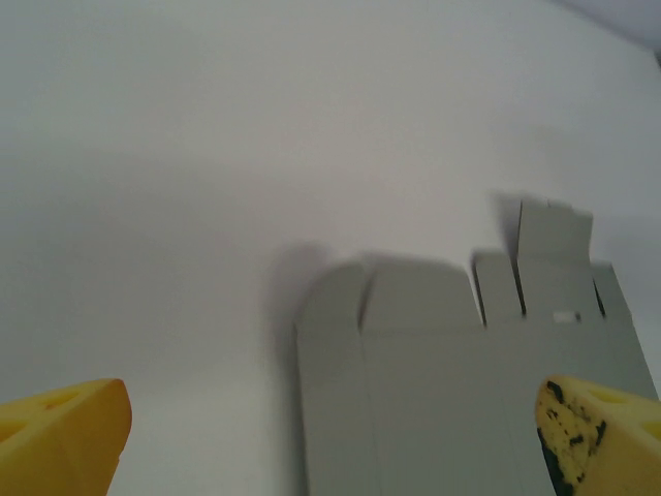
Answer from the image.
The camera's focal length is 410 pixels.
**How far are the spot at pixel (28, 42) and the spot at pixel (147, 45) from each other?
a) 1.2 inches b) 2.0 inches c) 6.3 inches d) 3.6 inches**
b

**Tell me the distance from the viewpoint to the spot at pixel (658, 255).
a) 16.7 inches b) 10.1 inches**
a

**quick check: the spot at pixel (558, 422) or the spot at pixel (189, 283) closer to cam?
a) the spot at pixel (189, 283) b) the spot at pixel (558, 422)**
b

